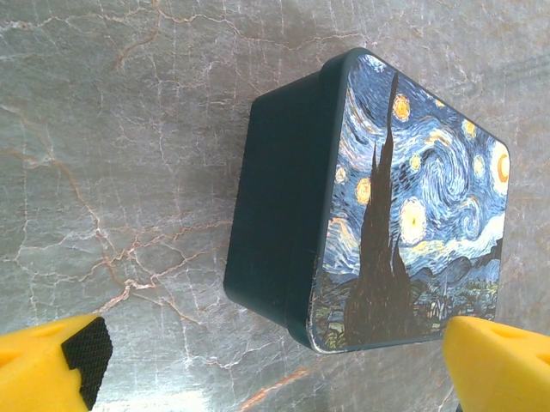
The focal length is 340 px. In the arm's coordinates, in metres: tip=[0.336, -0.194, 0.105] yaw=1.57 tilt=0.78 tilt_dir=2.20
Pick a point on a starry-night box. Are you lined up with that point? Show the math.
Starry-night box: pixel (367, 231)
Spot straight below the gripper: (159, 275)
Offset right in the picture ≈ 0.064 m
Offset up in the picture ≈ 0.022 m
Picture right, in the arm's axes = (cos(yaw), sin(yaw)) = (cos(1.57), sin(1.57)) = (0.001, 1.000)
Picture up, in the arm's axes = (-sin(yaw), cos(yaw)) = (-1.000, 0.001)
Move = offset right · picture right + offset up · picture up = 0.064 · (0.001, 1.000) + 0.022 · (-1.000, 0.001) = (-0.022, 0.064) m
Target = tip + move = (0.336, -0.194) + (-0.022, 0.064) = (0.314, -0.130) m
Distance to move = √((-0.022)² + 0.064²) = 0.068 m
Lined up (within 0.02 m)? 0.068 ≥ 0.02, so no
